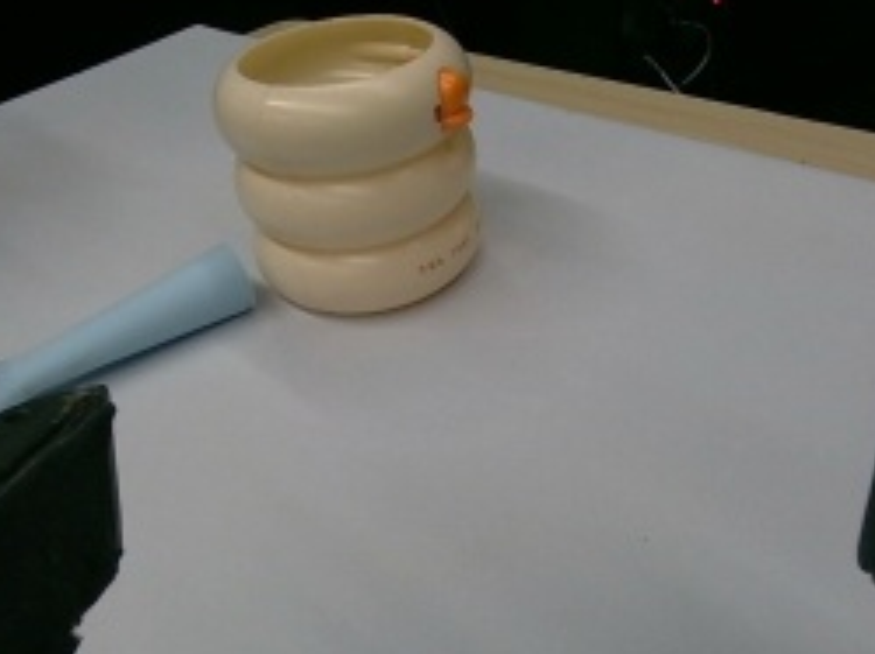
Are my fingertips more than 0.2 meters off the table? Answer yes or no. No
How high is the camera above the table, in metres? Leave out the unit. 0.194
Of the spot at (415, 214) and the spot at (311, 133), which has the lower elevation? spot at (415, 214)
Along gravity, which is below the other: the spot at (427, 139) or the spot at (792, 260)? spot at (792, 260)
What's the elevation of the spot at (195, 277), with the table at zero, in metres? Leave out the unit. 0.026
